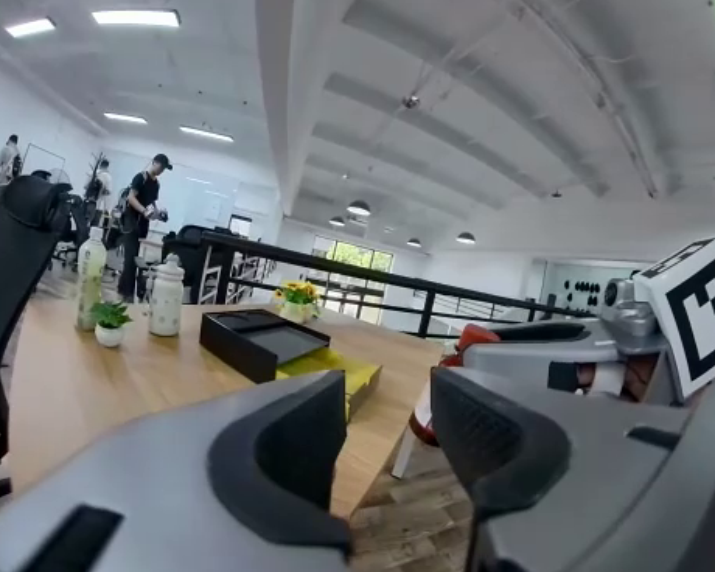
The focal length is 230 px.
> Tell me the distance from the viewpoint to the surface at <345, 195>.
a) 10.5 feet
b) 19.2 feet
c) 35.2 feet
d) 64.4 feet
b)
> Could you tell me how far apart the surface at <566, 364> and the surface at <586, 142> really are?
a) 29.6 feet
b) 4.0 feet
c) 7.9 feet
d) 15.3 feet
d)
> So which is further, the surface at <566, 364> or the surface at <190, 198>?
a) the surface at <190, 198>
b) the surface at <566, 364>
a)
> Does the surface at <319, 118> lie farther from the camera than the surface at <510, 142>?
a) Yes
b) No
a)
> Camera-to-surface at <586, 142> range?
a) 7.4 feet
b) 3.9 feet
a)
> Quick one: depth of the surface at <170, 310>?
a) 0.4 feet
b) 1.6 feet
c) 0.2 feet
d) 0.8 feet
b)
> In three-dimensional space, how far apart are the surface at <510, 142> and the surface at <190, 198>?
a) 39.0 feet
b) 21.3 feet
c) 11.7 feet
b)
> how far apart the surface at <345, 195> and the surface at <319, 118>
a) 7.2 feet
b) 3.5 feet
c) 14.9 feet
a)
